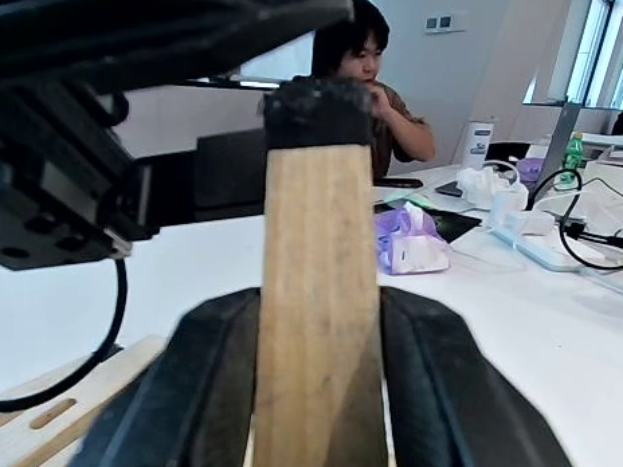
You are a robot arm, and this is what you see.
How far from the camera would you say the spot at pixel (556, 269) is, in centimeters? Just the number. 63.6
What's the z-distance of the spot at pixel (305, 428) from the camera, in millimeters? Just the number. 80
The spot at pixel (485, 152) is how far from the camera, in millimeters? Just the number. 1426
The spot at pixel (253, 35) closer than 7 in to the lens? Yes.
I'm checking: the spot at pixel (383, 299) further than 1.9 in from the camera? Yes.
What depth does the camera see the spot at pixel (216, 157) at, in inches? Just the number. 5.4
